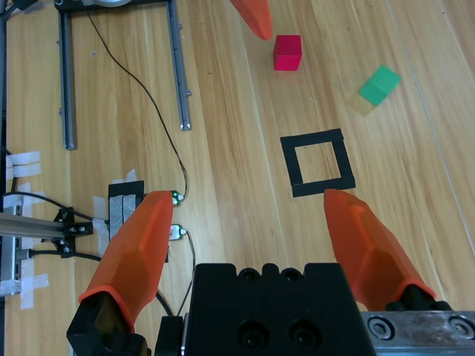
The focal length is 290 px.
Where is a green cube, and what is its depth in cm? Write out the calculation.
Location: (384, 81)
Edge pixels: (371, 77), (389, 94)
Span in the image = √((389 - 371)² + (94 - 77)²) = 25 px
True span ≈ 3.9 cm
Depth = focal length · true span / span in the image = 290 · 3.9 / 25 = 45.2 cm
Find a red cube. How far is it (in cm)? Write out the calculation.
Location: (287, 48)
Edge pixels: (274, 52), (301, 52)
Span in the image = 301 - 274 = 27 px
True span ≈ 4.4 cm
Depth = focal length · true span / span in the image = 290 · 4.4 / 27 = 47.3 cm
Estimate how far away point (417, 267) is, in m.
0.43
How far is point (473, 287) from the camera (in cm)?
42.8
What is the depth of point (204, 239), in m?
0.44
